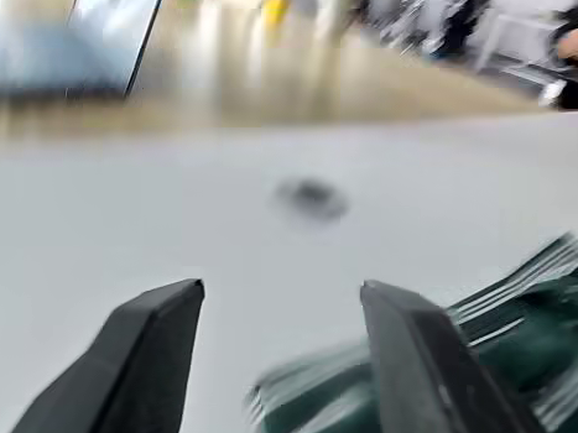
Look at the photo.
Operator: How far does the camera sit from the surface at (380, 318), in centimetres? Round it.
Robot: about 8 centimetres
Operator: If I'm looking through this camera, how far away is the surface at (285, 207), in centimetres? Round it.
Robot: about 27 centimetres
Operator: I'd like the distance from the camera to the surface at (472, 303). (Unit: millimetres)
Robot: about 222 millimetres
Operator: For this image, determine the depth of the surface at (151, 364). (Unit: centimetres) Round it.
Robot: about 6 centimetres
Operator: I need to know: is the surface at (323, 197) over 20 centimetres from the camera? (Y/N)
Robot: Y
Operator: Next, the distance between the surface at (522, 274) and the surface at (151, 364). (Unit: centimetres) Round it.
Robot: about 26 centimetres
